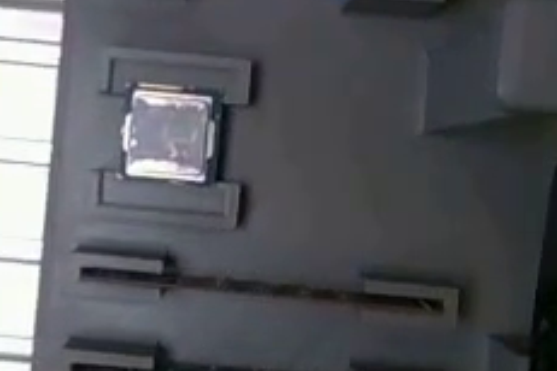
**Question:** Looking at the small square silver processor chip near <172, 124>, how wide is it in millimetres?
**Answer:** 34

**Question:** How far does the camera sit from the small square silver processor chip near <172, 124> in millimetres?
**Answer:** 358

